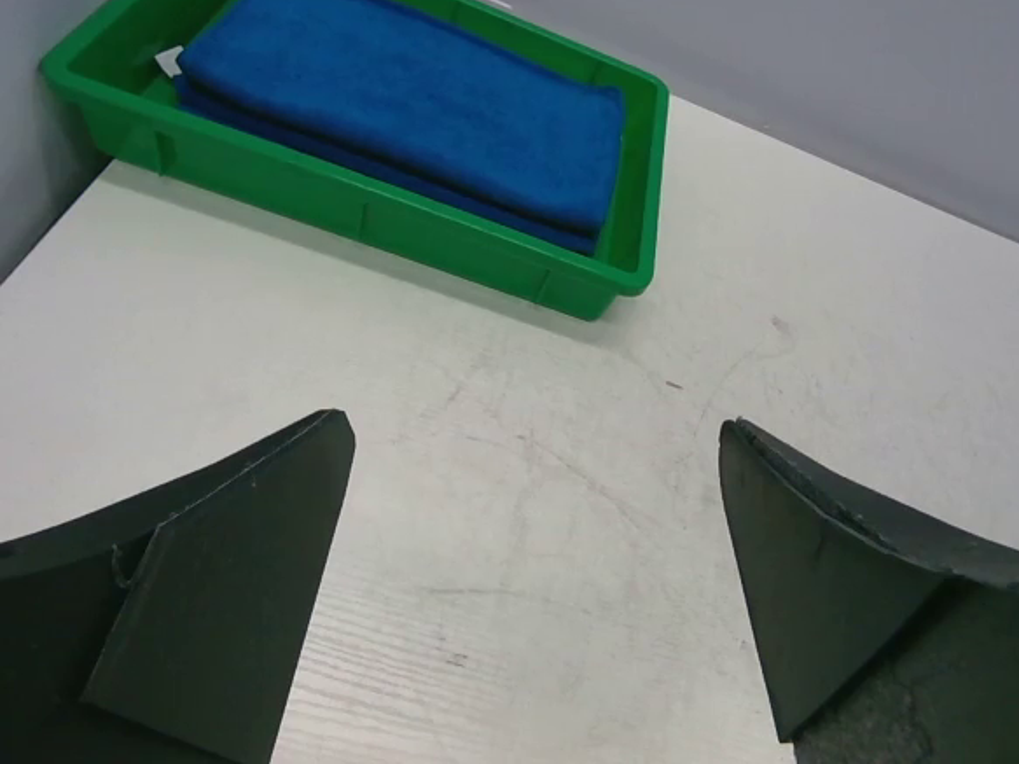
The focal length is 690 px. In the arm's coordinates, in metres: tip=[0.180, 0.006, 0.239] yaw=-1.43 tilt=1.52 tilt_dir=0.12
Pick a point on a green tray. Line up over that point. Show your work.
Green tray: at (102, 69)
Spot straight below the gripper: (387, 654)
Error right in the image ≈ -0.229 m
Error up in the image ≈ 0.309 m
Image right, in the arm's axes = (cos(yaw), sin(yaw)) = (cos(-1.43), sin(-1.43)) = (0.140, -0.990)
Image up, in the arm's axes = (-sin(yaw), cos(yaw)) = (0.990, 0.140)
Move = error right × image right + error up × image up = -0.229 × (0.140, -0.990) + 0.309 × (0.990, 0.140) = (0.274, 0.270) m
Target = tip + move = (0.180, 0.006) + (0.274, 0.270) = (0.454, 0.276) m
Distance to move = √(0.274² + 0.270²) = 0.385 m
Lined up already (within 0.02 m)? 0.385 ≥ 0.02, so no
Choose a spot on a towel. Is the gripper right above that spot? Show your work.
Towel: at (332, 65)
Spot straight below the gripper: (387, 654)
Error right in the image ≈ -0.103 m
Error up in the image ≈ 0.366 m
Image right, in the arm's axes = (cos(yaw), sin(yaw)) = (cos(-1.43), sin(-1.43)) = (0.140, -0.990)
Image up, in the arm's axes = (-sin(yaw), cos(yaw)) = (0.990, 0.140)
Move = error right × image right + error up × image up = -0.103 × (0.140, -0.990) + 0.366 × (0.990, 0.140) = (0.348, 0.153) m
Target = tip + move = (0.180, 0.006) + (0.348, 0.153) = (0.528, 0.159) m
Distance to move = √(0.348² + 0.153²) = 0.380 m
Lined up (within 0.02 m)? 0.380 ≥ 0.02, so no
